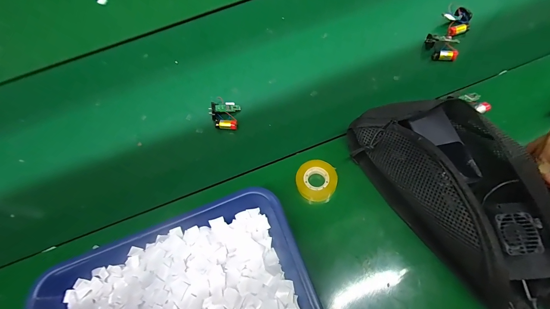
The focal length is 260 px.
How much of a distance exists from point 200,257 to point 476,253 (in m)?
0.316

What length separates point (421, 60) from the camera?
0.489 metres

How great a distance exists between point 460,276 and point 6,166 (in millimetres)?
910

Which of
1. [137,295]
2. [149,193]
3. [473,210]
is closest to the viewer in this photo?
[473,210]

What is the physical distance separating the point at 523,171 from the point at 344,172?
20.4 centimetres

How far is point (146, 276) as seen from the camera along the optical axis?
335mm

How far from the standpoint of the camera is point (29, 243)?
0.520 metres

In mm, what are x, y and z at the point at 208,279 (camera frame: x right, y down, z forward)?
(-81, 153, 314)

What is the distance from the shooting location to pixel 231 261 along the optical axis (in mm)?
330

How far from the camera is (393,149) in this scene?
344mm

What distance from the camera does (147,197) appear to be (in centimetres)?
62.7

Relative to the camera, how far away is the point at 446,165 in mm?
306

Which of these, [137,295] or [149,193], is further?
[149,193]

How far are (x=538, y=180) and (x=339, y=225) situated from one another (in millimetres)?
234

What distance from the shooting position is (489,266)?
0.855 feet

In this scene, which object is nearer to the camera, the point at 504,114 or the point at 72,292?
the point at 72,292

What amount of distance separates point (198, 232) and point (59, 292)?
198 mm

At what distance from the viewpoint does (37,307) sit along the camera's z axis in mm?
316

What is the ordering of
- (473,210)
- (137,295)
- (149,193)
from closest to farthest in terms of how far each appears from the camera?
(473,210) → (137,295) → (149,193)

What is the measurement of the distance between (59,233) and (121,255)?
0.314 metres

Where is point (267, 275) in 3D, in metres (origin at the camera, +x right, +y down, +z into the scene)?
(-0.010, 0.154, 0.326)

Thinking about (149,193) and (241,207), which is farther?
(149,193)

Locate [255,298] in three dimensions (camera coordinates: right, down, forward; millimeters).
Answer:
(-24, 173, 308)
